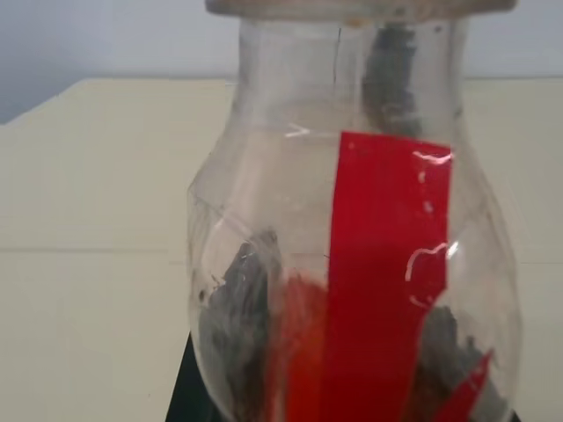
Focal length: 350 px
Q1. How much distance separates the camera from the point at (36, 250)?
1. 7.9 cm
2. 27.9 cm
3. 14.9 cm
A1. 2

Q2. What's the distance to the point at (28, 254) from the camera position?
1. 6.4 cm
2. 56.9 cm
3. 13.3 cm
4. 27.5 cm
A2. 4

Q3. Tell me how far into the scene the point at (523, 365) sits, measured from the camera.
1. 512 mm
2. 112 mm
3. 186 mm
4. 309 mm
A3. 3

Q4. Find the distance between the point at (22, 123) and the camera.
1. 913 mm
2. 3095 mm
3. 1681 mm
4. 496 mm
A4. 4

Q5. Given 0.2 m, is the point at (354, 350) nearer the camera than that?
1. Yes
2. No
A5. 1

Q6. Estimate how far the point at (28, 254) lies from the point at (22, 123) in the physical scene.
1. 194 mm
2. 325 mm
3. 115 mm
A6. 2

